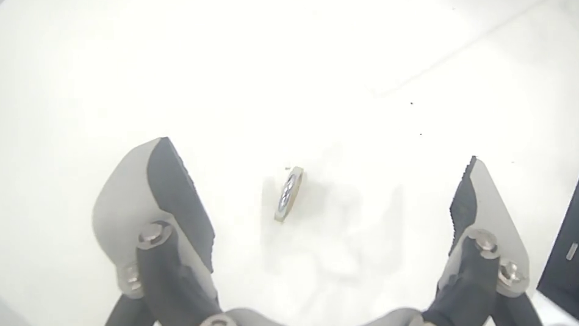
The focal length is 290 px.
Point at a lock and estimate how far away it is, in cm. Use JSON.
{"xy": [289, 193], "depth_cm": 25.3}
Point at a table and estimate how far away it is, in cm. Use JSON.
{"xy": [255, 7], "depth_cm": 28.8}
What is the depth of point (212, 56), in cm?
27.5
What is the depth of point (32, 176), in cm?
24.2
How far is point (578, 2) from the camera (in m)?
0.325
